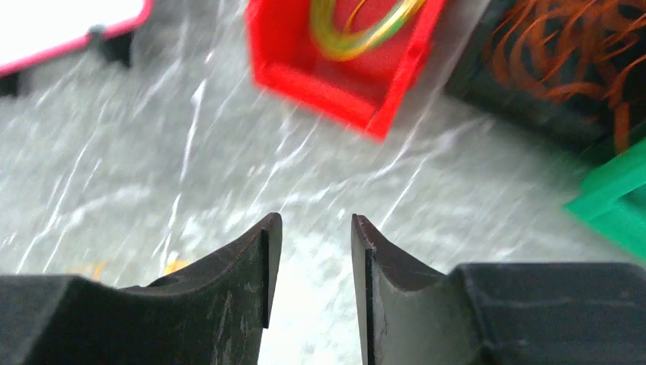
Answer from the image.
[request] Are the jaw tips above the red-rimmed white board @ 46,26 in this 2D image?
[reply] no
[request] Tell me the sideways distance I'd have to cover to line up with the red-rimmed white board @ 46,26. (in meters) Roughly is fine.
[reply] 0.25 meters to the left
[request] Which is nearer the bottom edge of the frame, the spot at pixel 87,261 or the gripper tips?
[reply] the spot at pixel 87,261
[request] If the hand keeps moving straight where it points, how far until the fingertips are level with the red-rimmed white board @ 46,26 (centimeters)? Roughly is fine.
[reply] 21 centimeters
